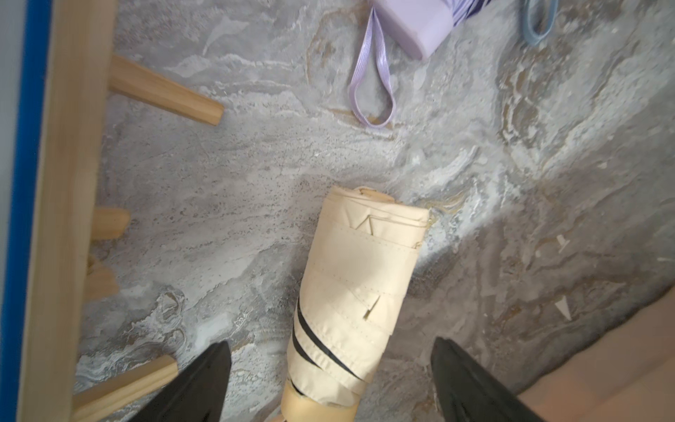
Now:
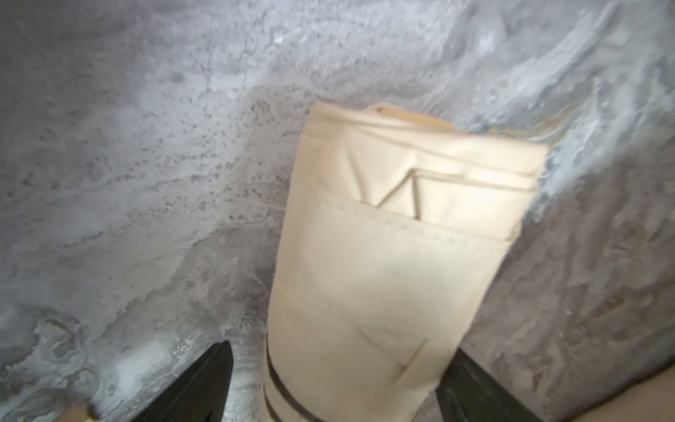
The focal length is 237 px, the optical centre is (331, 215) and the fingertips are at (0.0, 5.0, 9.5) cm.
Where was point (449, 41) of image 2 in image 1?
[397, 159]
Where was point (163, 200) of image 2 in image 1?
[248, 226]
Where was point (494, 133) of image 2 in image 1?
[424, 202]
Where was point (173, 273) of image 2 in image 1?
[245, 268]
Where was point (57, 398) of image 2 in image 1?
[154, 349]
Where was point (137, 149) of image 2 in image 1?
[241, 200]
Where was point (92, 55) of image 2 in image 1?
[230, 157]
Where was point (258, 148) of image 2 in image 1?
[301, 203]
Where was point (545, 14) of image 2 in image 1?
[443, 149]
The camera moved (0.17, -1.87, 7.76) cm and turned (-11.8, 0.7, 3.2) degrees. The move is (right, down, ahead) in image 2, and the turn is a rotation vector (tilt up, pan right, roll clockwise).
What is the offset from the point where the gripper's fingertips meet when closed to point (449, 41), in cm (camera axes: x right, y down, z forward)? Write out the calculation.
In image 1: (397, 159)
Lens distortion: small
With the camera's turn undone = (397, 159) rotated by (11.8, -0.7, -3.2) degrees = (394, 100)
Disparity in y = 100 - 41 = 59 px
Pixels from centre = 100 - 215 = -115 px
Depth = (focal length * move down - pixels from centre * move ahead) / disparity = (237 * (-1.87) - (-115) * 7.76) / 59 = (-443.19 - (-892.4)) / 59 = 449.21 / 59 = 7.6 cm
Right of the camera ~ 3.8 cm
Down from the camera ~ -5.3 cm
From the fingertips = (right, down, depth) - fingertips = (3.8, -5.3, 7.6) - (0.0, 5.0, 9.5) = (3.8, -10.3, -1.9) cm
Between the fingers? no
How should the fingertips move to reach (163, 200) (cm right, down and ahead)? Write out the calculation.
In image 1: (248, 226)
Lens distortion: small
With the camera's turn undone = (248, 226) rotated by (11.8, -0.7, -3.2) degrees = (243, 182)
Disparity in x = 243 - 163 = 80 px
Pixels from centre = 243 - 331 = -88 px
Depth = (focal length * move right - pixels from centre * move ahead) / disparity = (237 * 0.17 - (-88) * 7.76) / 80 = (40.29 - (-682.88)) / 80 = 723.17 / 80 = 9.0 cm
Right of the camera = (x - centre x) * depth / focal length = (163 - 331) * 9.0 / 237 = -6.4 cm
Down from the camera = (y - centre y) * depth / focal length = (200 - 215) * 9.0 / 237 = -0.6 cm
From the fingertips = (right, down, depth) - fingertips = (-6.4, -0.6, 9.0) - (0.0, 5.0, 9.5) = (-6.4, -5.6, -0.5) cm
Between the fingers? no
